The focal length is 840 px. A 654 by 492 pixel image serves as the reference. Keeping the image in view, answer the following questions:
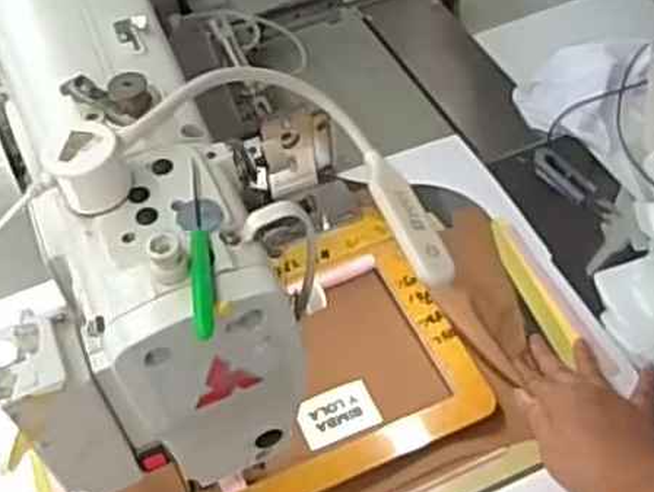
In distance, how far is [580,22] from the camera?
0.976 m

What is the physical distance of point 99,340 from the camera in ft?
1.380

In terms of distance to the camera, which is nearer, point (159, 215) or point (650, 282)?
point (159, 215)

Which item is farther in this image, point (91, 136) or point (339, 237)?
point (339, 237)

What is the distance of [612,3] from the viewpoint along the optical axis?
951 mm

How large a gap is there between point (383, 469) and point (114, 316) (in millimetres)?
275

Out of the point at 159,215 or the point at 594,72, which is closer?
the point at 159,215

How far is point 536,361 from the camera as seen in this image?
665 millimetres

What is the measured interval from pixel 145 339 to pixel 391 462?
27.3cm

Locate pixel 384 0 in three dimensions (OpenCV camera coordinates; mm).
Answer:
(69, -295, 1021)

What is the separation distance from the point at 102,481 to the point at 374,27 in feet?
2.159

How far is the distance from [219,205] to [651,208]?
466mm

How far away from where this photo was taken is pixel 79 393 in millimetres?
415

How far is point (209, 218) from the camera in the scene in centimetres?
44.6

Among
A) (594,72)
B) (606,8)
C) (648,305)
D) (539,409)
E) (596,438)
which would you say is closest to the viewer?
(596,438)

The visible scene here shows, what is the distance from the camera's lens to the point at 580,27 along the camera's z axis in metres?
0.976

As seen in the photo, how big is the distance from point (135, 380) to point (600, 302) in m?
0.444

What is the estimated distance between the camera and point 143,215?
1.480 ft

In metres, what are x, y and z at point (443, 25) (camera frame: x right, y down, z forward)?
(0.139, -0.264, 1.012)

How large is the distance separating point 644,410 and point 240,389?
309 millimetres

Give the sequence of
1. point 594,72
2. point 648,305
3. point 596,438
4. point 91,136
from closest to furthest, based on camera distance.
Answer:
point 91,136 < point 596,438 < point 648,305 < point 594,72

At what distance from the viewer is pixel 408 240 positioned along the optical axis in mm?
542

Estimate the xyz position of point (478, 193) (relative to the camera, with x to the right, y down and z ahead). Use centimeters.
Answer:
(14.2, -4.9, 79.5)
